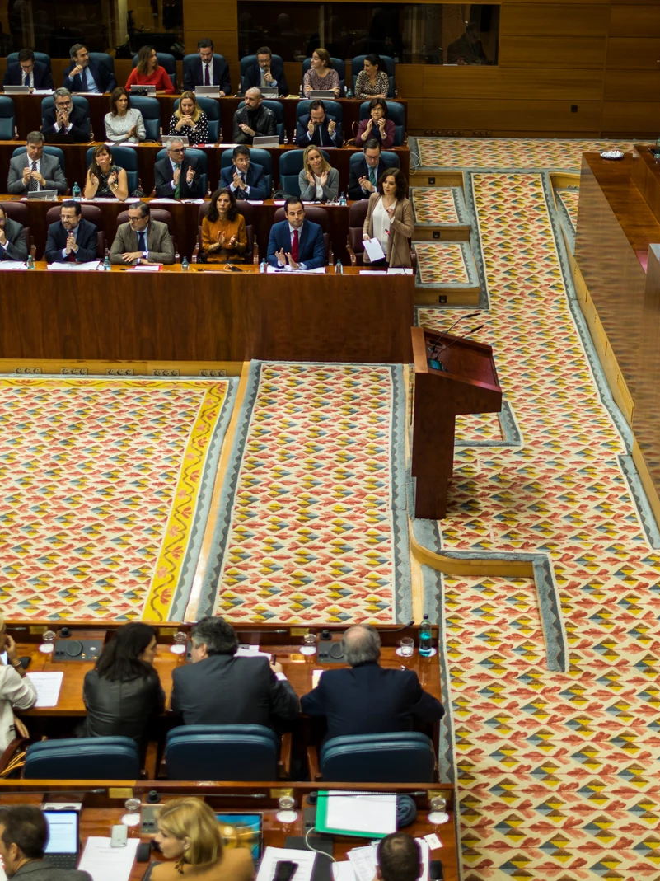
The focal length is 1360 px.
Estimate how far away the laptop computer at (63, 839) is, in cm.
481.6
